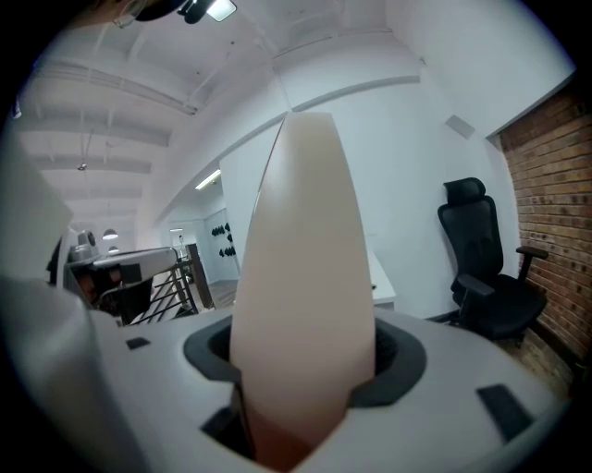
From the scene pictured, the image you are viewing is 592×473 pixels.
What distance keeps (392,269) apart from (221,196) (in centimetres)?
472.5

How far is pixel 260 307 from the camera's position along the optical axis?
0.210ft

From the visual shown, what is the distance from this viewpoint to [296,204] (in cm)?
8.8

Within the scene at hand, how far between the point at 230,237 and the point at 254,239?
4672mm

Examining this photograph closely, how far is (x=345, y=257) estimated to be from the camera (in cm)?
7.7

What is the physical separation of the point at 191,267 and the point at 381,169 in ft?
9.464

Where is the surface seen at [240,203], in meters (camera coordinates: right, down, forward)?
(-0.632, -0.341, 1.394)

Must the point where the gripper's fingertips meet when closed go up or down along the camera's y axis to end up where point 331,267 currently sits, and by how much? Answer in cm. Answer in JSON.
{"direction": "up", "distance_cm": 3.6}

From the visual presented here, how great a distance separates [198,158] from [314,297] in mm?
2373

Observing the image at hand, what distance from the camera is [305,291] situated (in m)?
0.068

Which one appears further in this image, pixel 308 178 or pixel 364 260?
pixel 308 178

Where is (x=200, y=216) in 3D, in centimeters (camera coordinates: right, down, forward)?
(-367.9, -71.2, 451.1)

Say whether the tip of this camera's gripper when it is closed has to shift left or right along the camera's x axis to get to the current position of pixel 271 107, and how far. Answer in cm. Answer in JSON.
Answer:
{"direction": "left", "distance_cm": 27.3}

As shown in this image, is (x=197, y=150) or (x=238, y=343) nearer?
(x=238, y=343)

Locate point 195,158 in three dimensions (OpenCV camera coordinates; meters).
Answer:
(-1.517, -1.131, 1.605)

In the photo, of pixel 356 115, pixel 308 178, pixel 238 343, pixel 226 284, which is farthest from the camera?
pixel 226 284

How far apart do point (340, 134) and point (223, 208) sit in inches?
168.14

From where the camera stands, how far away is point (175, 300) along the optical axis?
258.6 cm

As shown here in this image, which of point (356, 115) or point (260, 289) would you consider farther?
point (356, 115)

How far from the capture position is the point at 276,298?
0.066 metres

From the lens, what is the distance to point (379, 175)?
2.924 ft

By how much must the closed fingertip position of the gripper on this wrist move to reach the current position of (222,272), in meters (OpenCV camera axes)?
(-2.820, 1.278, 4.543)

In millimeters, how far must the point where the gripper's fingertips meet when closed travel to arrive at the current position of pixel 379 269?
735

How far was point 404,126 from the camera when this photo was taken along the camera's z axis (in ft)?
2.480

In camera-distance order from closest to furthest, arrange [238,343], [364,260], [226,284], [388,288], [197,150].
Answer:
[238,343] < [364,260] < [388,288] < [197,150] < [226,284]

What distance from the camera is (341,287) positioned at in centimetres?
6.9

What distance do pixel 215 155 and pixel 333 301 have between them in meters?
1.983
